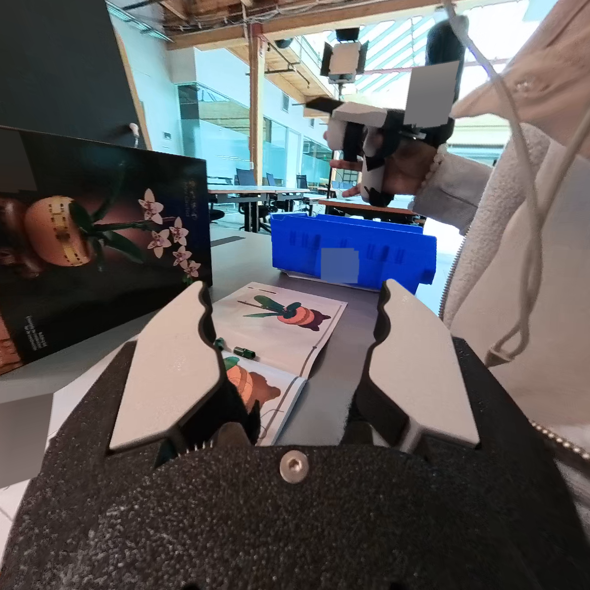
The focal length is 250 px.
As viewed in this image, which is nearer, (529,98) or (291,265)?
(529,98)

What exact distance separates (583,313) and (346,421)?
16.1 cm

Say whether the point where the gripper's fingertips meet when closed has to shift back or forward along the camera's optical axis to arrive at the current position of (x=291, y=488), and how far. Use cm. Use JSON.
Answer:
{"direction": "back", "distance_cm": 9.7}

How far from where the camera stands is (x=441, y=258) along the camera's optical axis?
2.359 ft

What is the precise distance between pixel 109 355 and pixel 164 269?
0.425 ft

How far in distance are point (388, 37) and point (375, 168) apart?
22.041 ft

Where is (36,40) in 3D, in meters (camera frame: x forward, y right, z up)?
(0.276, -0.288, 0.284)

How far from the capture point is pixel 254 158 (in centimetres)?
451.2

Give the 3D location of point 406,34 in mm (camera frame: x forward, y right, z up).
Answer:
(4639, 2082, 4874)

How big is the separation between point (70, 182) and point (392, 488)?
309 millimetres

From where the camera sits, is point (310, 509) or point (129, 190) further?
point (129, 190)

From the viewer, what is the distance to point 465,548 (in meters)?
0.040

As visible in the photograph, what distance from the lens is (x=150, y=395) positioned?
0.068 metres

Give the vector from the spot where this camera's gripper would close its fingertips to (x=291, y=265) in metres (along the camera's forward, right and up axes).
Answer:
(0.331, -0.007, 0.049)

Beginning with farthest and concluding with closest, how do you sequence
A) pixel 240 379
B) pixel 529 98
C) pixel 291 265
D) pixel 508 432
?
pixel 291 265
pixel 240 379
pixel 529 98
pixel 508 432

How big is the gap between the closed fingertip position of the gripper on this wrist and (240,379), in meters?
0.119

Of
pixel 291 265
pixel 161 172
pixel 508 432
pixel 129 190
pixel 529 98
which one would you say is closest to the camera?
pixel 508 432

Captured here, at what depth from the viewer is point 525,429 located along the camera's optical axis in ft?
0.194

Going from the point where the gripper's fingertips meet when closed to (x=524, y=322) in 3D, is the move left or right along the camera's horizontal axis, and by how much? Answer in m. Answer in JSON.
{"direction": "right", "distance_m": 0.151}

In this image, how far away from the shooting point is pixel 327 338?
0.298 m

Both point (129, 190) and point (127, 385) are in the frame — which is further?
point (129, 190)

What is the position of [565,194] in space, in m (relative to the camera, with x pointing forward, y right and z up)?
(0.155, 0.170, 0.063)

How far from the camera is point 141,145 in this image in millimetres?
382

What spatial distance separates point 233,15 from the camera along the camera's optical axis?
3770 mm

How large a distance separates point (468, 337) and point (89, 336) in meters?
0.376

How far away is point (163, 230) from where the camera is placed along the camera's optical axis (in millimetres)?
310

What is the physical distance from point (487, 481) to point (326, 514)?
0.034 metres
